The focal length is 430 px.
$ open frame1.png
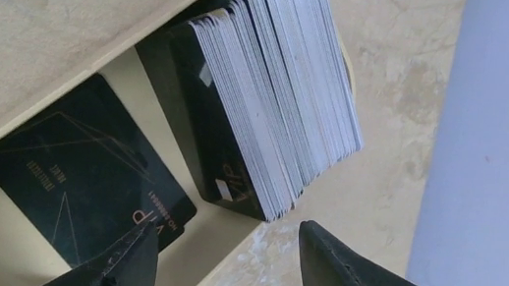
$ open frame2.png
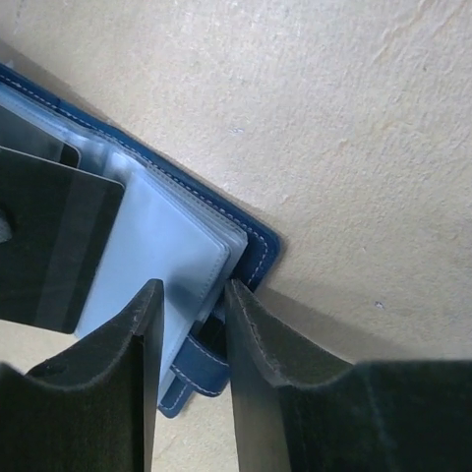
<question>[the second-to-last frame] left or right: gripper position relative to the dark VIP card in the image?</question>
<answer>Right</answer>
